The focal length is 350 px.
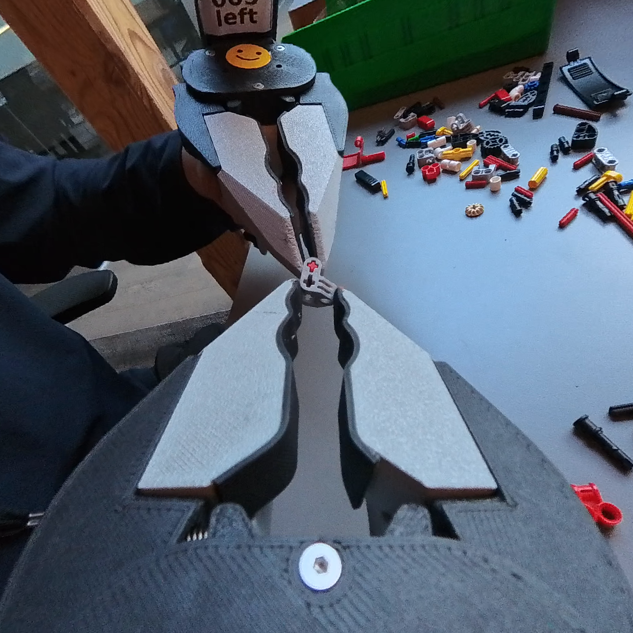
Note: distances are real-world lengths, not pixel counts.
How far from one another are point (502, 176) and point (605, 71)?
0.161 m

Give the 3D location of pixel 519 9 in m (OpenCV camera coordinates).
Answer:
(0.196, -0.295, 0.346)

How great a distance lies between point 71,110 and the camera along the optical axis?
3165mm

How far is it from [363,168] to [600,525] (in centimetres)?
33.8

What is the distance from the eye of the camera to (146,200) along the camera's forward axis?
32.5cm

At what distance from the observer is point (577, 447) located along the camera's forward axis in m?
0.153

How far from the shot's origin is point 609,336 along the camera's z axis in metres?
0.177

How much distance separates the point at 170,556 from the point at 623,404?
191 millimetres

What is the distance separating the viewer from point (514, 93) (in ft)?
1.099

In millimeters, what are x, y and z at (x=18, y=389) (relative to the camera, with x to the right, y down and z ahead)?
(-216, 54, 257)

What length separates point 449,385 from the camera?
0.283ft

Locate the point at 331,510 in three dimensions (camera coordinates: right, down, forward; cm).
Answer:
(0.8, 9.8, 17.5)

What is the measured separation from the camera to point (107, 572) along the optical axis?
5.2 cm

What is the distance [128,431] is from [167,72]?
3.456 ft

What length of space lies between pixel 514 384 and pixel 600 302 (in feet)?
0.220

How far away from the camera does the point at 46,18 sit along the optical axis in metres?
0.693

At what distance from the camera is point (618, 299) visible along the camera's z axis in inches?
7.35
